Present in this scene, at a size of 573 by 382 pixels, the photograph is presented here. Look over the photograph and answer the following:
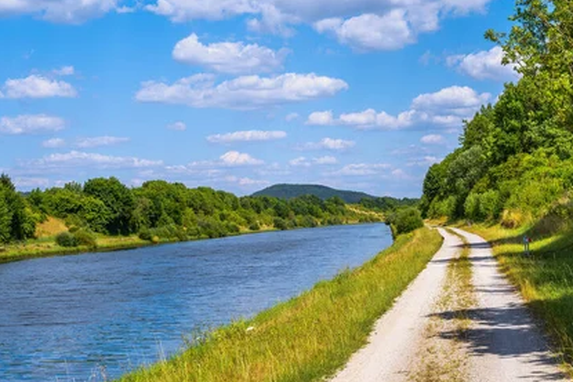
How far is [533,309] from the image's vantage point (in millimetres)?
15982

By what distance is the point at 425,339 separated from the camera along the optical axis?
13578mm

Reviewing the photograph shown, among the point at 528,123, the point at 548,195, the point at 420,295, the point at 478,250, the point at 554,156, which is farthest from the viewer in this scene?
the point at 528,123

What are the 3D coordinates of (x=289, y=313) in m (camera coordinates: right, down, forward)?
(0.09, 3.89, 20.45)

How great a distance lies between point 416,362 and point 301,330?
14.4 feet

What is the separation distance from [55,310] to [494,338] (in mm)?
27003

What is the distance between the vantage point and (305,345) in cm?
1326

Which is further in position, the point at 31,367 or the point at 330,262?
the point at 330,262

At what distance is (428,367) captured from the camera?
1115cm

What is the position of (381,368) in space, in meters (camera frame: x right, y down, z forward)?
(1.68, 3.15, 11.35)

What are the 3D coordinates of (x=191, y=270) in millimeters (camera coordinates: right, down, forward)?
(-8201, 6918, 56054)

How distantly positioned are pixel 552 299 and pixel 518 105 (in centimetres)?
5307

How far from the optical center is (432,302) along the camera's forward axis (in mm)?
19005

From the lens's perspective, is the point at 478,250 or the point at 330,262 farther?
the point at 330,262

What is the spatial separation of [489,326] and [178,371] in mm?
6966

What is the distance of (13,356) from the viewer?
910 inches

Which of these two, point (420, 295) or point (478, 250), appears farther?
point (478, 250)

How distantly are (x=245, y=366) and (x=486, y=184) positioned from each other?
221 feet

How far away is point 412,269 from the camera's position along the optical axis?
28817 millimetres

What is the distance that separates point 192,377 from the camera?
12.6 metres

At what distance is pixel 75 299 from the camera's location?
38755mm

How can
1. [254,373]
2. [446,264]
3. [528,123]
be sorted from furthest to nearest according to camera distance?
[528,123] → [446,264] → [254,373]

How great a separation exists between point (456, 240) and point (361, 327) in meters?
37.4
